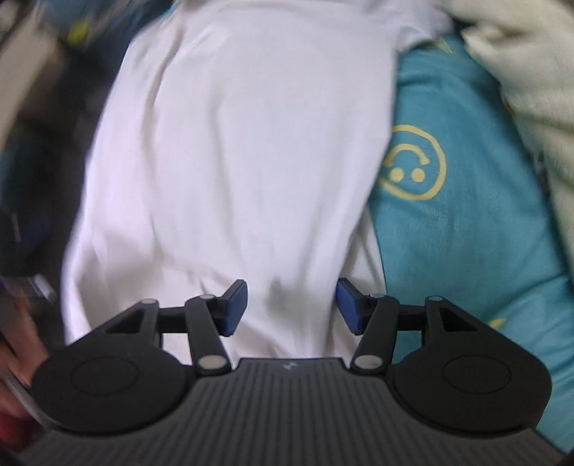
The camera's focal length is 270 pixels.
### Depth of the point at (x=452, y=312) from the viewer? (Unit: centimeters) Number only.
7.8

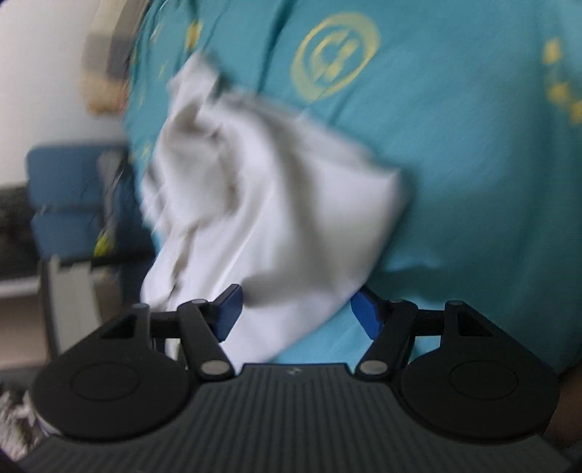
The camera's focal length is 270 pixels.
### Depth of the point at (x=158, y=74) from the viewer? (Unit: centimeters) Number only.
48.1

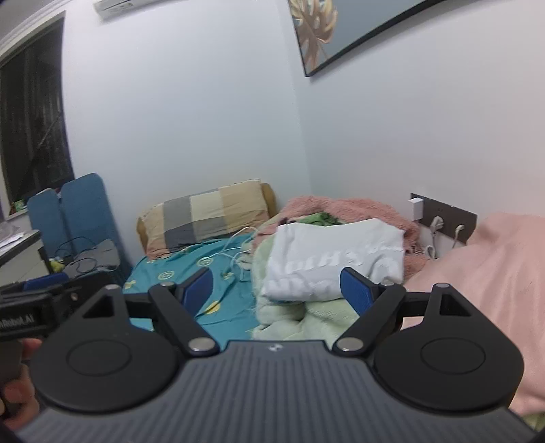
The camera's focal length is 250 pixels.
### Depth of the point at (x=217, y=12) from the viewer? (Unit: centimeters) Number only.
124.2

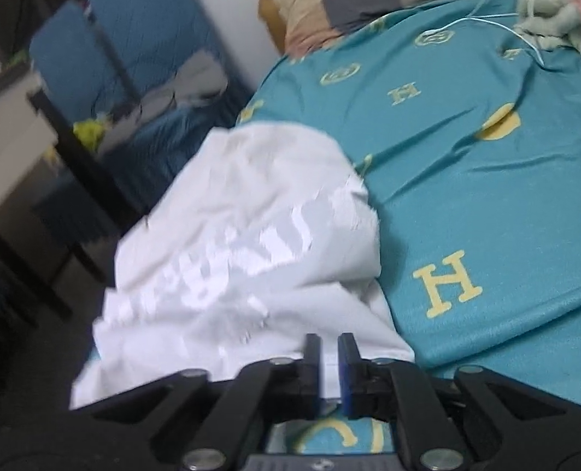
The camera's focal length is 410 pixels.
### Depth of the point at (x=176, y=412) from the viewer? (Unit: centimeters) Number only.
7.3

